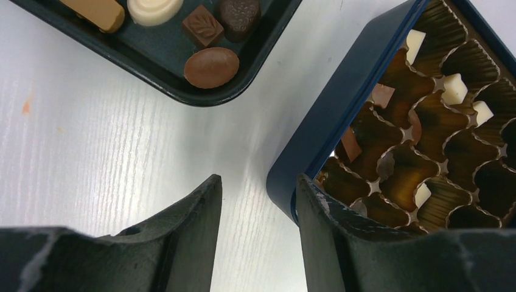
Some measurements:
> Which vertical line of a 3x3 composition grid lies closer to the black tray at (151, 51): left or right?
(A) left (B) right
(A) left
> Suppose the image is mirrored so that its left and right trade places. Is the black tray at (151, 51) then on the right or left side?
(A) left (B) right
(B) right
